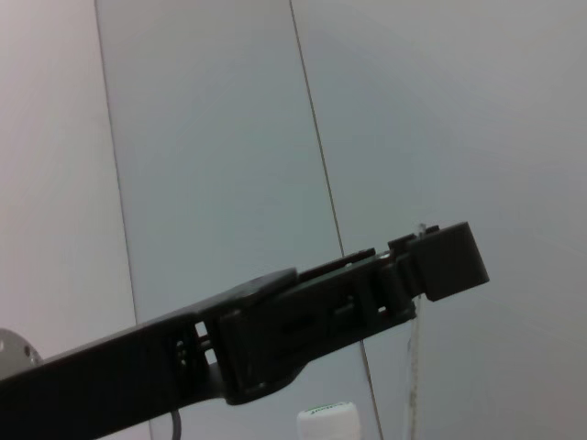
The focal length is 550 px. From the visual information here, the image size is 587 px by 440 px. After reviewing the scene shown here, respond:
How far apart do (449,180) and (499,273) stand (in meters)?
0.095

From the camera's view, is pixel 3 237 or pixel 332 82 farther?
pixel 3 237

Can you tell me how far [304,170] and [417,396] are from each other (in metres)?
0.264

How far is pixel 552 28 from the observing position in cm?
46.1

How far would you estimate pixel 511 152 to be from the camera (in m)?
0.480

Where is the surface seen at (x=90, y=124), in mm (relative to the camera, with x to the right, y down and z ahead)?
(-315, -146, 843)

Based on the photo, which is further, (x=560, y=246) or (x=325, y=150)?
(x=325, y=150)

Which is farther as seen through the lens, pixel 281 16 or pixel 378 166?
pixel 281 16

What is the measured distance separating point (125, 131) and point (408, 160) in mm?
485

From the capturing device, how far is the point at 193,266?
740mm

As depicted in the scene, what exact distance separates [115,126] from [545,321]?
673mm

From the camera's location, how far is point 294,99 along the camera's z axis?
636 mm

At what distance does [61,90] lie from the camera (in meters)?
0.821

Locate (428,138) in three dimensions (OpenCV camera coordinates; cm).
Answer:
(12.3, -7.8, 52.8)

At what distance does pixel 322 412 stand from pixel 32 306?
1.828 ft

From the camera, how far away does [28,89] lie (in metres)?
0.781

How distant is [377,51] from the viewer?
0.567 meters

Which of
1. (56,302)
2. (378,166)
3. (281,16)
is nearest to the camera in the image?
(378,166)

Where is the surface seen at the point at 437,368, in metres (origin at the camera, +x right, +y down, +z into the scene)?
(0.127, 0.137, 0.518)

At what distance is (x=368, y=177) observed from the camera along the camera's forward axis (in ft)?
1.870

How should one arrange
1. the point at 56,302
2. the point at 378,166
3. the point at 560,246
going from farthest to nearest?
the point at 56,302 > the point at 378,166 > the point at 560,246

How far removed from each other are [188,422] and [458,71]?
0.549 m

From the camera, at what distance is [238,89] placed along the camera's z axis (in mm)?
696
